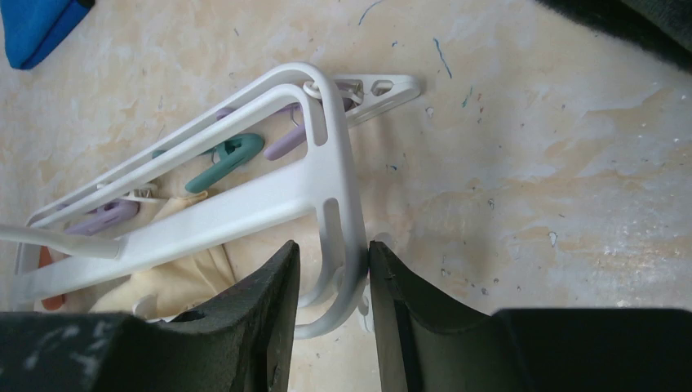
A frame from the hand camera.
Prompt: What's the depth of the surface at 295,48 in this frame, in centimeters? Roughly is fine.
Response: Estimated at 23 cm.

Prompt: The surface at 361,30 and the surface at 335,90: which one is nearer to the camera?
Response: That's the surface at 335,90.

Prompt: Give the depth of the surface at 409,187 relative to the camera. Report lengths in centimeters. Roughly is fine.
Response: 19 cm from the camera.

Prompt: Roughly how much farther back than the surface at 179,269 is the surface at 169,42, in centimeters? Roughly is fine.
Response: by 5 cm

Prompt: Estimate how far from the lens the surface at 490,126 is. Report lengths in centimeters. Roughly is fine.
Response: About 17 cm from the camera.

Prompt: Checking: how far is the surface at 179,269 from the surface at 361,30, in centimeters? Roughly is fine.
Response: Approximately 19 cm.

Prompt: Distance between the surface at 295,48 and the surface at 490,126 please
Report lengths in centimeters. Roughly is fine.
Response: The distance is about 13 cm.

